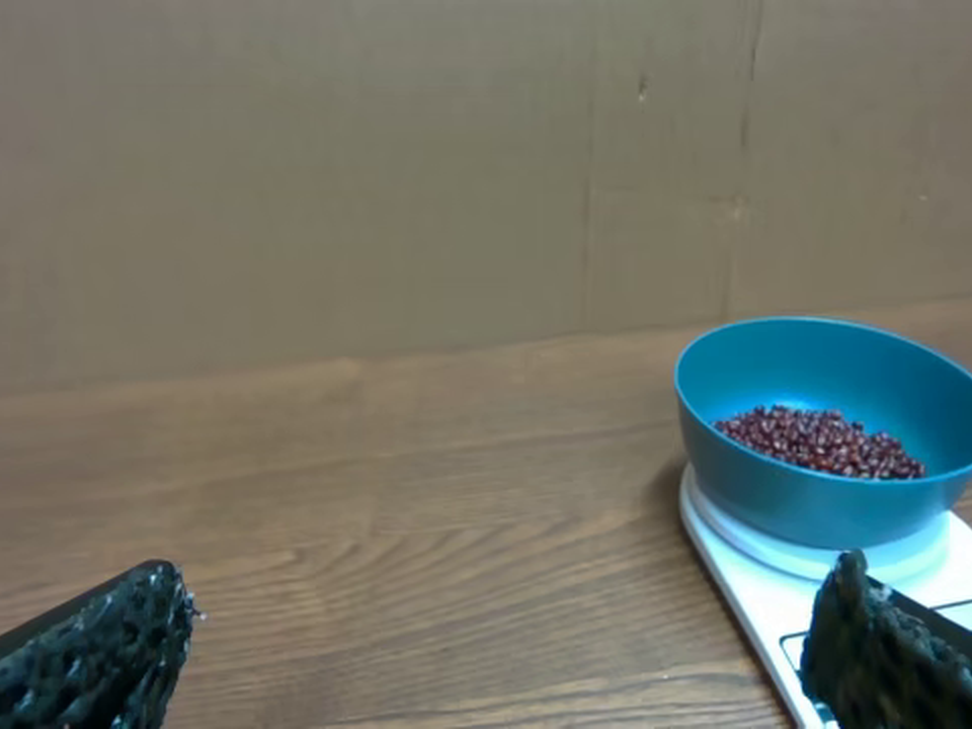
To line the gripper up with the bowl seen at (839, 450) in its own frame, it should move 194 millimetres to the right and 142 millimetres down.
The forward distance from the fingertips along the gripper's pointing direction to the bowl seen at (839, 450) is 256 millimetres.
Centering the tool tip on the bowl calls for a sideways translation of 194 millimetres to the right.
